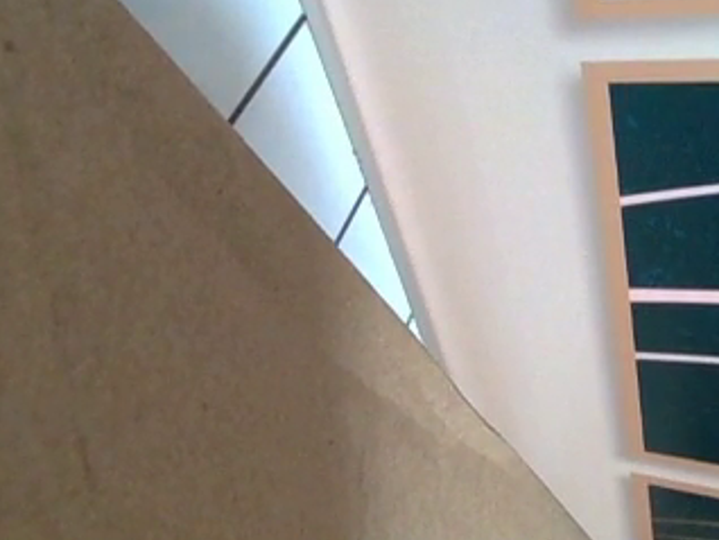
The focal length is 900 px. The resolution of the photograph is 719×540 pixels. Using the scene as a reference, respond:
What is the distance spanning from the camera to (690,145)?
41.6cm

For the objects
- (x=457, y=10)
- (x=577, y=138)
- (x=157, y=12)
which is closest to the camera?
(x=157, y=12)

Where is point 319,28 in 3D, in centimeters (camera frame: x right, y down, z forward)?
(-1.8, -10.7, 39.7)

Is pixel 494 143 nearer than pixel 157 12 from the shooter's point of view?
No

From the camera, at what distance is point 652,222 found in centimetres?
46.0

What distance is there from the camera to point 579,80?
0.409 meters

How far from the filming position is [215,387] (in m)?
0.081

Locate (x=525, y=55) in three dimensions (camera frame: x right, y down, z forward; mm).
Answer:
(74, -96, 409)

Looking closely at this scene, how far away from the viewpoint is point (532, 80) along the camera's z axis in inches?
16.40

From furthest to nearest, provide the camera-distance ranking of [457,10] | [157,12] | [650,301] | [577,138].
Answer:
[650,301], [577,138], [457,10], [157,12]

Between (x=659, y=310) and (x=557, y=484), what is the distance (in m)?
0.234

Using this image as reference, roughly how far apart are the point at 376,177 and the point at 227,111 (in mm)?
136

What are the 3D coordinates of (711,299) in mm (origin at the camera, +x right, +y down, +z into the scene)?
(185, 16, 485)

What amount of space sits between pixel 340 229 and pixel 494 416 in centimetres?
27.2

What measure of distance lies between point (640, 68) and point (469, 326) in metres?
0.221

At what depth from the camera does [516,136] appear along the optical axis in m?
0.445

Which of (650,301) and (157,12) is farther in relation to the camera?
(650,301)

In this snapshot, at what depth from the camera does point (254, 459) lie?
0.280ft

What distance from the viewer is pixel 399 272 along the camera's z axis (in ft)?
1.633

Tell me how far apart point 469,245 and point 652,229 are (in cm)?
10.0

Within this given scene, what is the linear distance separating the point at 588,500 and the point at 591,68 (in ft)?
1.308

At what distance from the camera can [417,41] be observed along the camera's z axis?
0.421 meters
